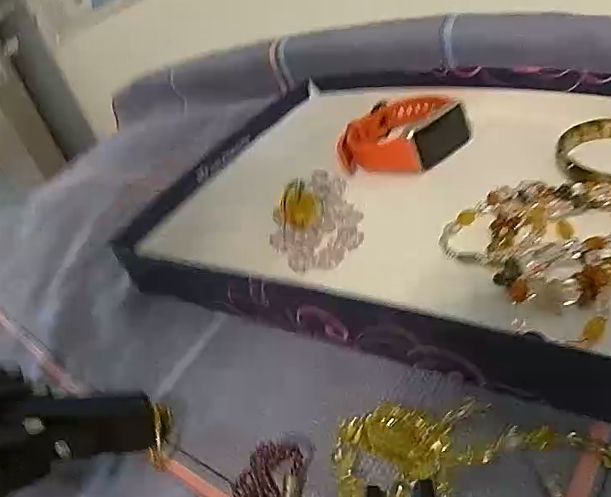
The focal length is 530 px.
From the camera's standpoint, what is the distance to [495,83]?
0.908 ft

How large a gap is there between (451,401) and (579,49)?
0.858 ft

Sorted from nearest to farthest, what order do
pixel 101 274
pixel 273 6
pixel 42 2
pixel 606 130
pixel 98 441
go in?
pixel 98 441, pixel 606 130, pixel 101 274, pixel 273 6, pixel 42 2

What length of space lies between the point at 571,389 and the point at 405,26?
0.329 metres

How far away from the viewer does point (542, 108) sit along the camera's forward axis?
0.261 meters

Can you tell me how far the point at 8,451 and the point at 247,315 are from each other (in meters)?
0.112

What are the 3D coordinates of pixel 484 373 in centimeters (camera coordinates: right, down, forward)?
(5.3, 3.6, 14.5)

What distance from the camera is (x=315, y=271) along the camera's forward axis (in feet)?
0.747

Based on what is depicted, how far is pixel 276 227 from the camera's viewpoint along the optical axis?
0.875ft

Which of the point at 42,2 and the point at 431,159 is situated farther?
the point at 42,2

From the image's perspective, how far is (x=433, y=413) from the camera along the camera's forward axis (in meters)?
0.151

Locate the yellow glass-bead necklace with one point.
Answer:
(415, 444)

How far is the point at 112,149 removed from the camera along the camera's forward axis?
1.704 ft

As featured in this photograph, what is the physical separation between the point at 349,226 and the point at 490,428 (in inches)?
4.95

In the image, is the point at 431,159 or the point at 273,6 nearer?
the point at 431,159

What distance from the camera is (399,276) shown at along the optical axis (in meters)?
0.206

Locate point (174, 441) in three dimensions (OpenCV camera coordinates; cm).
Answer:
(-5.1, 7.0, 18.4)

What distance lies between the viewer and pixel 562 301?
0.161 m
